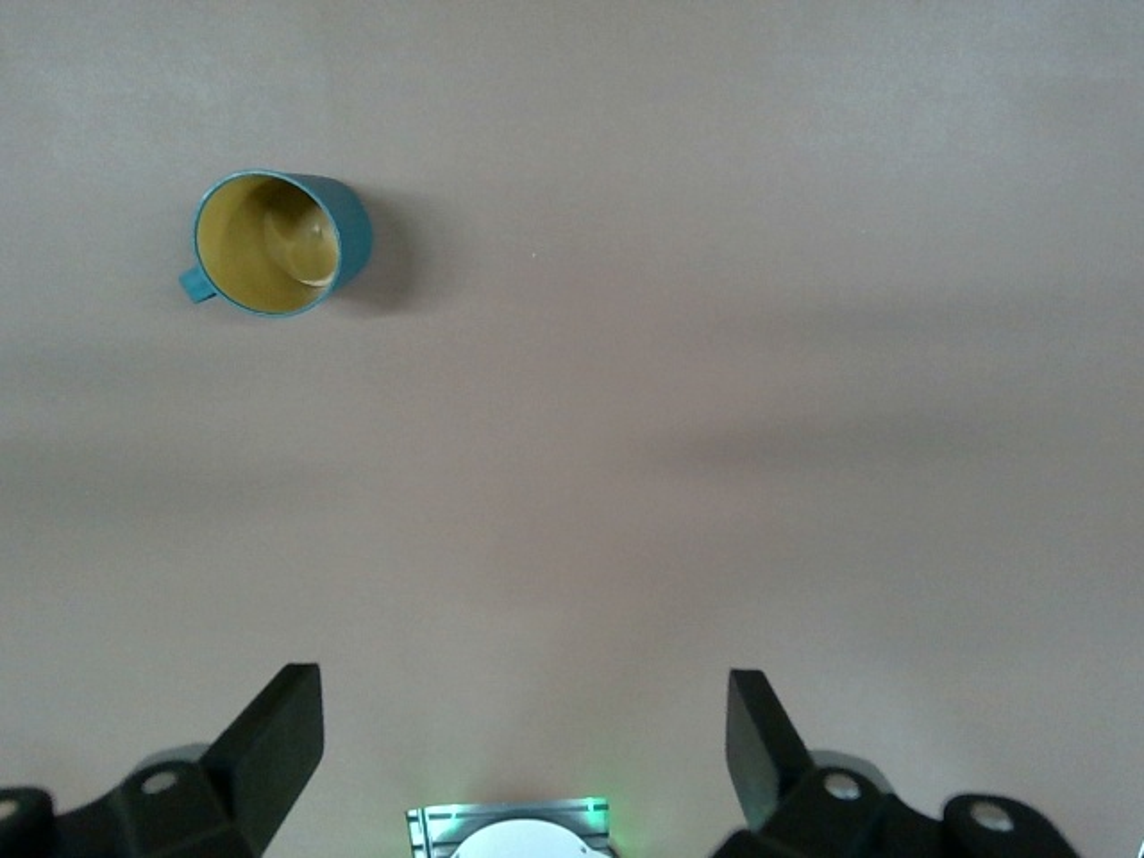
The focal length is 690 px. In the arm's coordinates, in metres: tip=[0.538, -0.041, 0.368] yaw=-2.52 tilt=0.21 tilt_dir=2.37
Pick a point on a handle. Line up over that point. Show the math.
Handle: at (197, 285)
Going straight down, the gripper lands at: (536, 352)
Offset right in the picture ≈ -0.200 m
Offset up in the picture ≈ 0.063 m
Picture right, in the arm's axes = (cos(yaw), sin(yaw)) = (cos(-2.52), sin(-2.52)) = (-0.813, -0.582)
Picture up, in the arm's axes = (-sin(yaw), cos(yaw)) = (0.582, -0.813)
Move = offset right × picture right + offset up × picture up = -0.200 × (-0.813, -0.582) + 0.063 × (0.582, -0.813) = (0.199, 0.065) m
New position = tip + move = (0.538, -0.041) + (0.199, 0.065) = (0.737, 0.024) m
Distance to move = √(0.199² + 0.065²) = 0.209 m
Lined up already (within 0.02 m)? 0.209 ≥ 0.02, so no
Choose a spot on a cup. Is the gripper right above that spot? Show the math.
Cup: at (279, 240)
Going straight down, the gripper lands at: (536, 352)
Offset right in the picture ≈ -0.176 m
Offset up in the picture ≈ 0.083 m
Picture right, in the arm's axes = (cos(yaw), sin(yaw)) = (cos(-2.52), sin(-2.52)) = (-0.813, -0.582)
Picture up, in the arm's axes = (-sin(yaw), cos(yaw)) = (0.582, -0.813)
Move = offset right × picture right + offset up × picture up = -0.176 × (-0.813, -0.582) + 0.083 × (0.582, -0.813) = (0.191, 0.035) m
New position = tip + move = (0.538, -0.041) + (0.191, 0.035) = (0.729, -0.006) m
Distance to move = √(0.191² + 0.035²) = 0.194 m
Lined up (within 0.02 m)? 0.194 ≥ 0.02, so no
